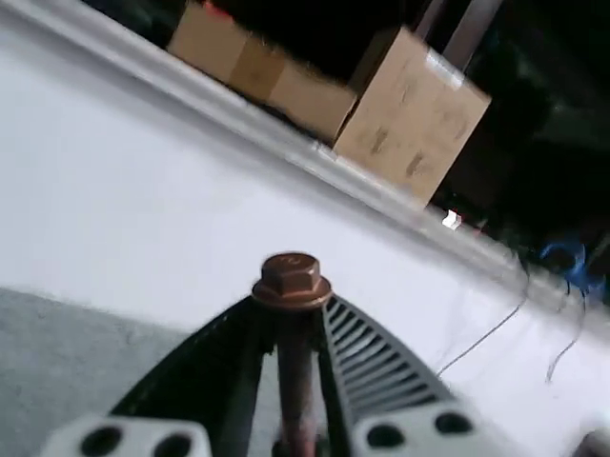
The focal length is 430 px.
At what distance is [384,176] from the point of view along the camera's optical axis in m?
0.581

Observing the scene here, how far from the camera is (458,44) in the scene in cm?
56.2

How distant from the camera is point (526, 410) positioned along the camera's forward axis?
3.010 ft

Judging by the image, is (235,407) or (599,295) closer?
(235,407)

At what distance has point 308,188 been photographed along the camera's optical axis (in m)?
0.505

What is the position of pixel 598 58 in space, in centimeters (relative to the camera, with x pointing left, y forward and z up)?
(-52.7, 76.8, 30.8)

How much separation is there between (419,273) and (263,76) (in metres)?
0.381

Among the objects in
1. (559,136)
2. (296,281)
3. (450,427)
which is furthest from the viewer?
(559,136)

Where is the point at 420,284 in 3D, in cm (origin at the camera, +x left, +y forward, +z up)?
(-17.5, 64.7, -8.2)

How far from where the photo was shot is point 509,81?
72.3cm

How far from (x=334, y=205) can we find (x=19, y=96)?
332 millimetres

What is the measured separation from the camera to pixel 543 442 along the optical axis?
1002 mm

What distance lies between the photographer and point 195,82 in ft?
1.263

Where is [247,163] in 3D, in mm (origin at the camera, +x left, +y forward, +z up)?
(61, 461, 72)

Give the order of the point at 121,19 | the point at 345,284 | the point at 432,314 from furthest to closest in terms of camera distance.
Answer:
the point at 432,314 → the point at 345,284 → the point at 121,19

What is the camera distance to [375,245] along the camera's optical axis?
581mm

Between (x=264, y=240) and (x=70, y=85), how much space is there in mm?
246

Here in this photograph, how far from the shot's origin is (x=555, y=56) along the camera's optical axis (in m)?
0.734

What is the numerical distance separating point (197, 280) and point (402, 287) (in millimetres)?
304

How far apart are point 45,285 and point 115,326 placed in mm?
78

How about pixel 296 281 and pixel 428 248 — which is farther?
pixel 428 248

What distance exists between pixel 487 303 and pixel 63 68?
2.245ft

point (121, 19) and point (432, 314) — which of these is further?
point (432, 314)
